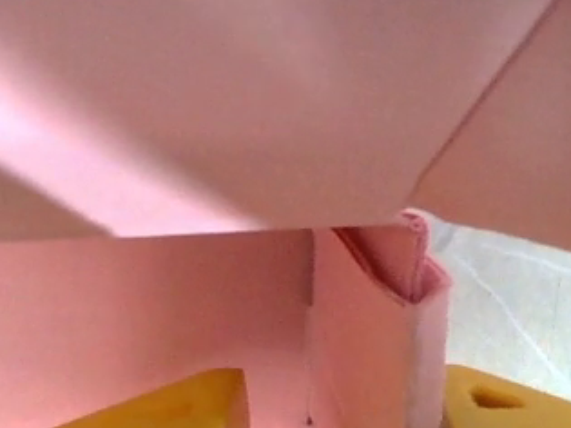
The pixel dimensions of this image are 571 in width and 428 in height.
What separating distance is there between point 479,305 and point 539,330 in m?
0.013

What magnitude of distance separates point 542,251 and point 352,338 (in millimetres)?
46

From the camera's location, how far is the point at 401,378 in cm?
7.1

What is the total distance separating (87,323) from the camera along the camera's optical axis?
0.105m

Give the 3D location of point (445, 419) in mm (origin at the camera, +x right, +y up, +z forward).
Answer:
(17, -22, 77)

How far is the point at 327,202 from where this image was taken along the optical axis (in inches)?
2.67

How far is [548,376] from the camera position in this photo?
12.3 centimetres

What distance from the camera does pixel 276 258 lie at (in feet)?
0.345

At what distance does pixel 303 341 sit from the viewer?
0.110m

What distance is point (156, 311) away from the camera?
106 mm

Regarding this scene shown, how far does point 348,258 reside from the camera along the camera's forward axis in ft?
0.274

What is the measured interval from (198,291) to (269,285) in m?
0.010

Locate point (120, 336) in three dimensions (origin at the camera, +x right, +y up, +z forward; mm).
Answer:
(-24, -17, 107)

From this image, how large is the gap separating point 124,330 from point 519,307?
0.207 feet

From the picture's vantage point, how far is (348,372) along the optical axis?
0.088 m

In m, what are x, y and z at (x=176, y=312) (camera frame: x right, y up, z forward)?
(-0.016, -0.014, 0.107)
